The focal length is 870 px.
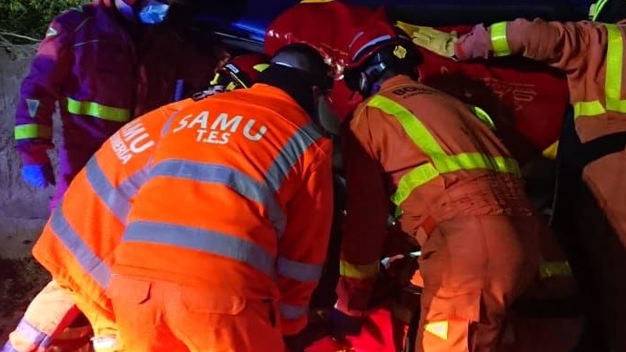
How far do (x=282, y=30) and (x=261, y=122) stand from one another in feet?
3.54

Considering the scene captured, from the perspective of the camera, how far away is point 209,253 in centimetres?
229

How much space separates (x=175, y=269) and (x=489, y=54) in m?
1.62

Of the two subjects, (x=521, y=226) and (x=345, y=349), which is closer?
(x=521, y=226)

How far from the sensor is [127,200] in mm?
2643

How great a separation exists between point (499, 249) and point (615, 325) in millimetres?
972

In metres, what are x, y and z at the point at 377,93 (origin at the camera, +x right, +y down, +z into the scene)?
(0.22, -0.28, 2.90)

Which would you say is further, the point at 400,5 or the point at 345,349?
the point at 400,5

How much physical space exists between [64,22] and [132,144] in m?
1.37

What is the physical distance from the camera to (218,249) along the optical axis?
229 centimetres

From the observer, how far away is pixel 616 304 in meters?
3.26

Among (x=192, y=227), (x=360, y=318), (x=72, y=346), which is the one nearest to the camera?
(x=192, y=227)

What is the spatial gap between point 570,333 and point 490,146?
2.62ft

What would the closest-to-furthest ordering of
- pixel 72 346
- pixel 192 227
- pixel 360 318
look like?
pixel 192 227 < pixel 360 318 < pixel 72 346

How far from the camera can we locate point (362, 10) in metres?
3.46

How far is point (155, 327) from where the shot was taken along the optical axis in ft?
7.68

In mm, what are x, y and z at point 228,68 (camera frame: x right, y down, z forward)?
(-291, -373, 3029)

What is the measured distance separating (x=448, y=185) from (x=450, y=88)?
0.82 m

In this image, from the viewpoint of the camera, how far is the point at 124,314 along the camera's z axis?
7.73ft

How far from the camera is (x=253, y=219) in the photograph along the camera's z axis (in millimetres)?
2345

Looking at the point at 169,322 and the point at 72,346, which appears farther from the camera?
the point at 72,346

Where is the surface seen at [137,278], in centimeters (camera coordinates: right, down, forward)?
(-46, 27, 233)

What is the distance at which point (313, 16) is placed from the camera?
3433 millimetres
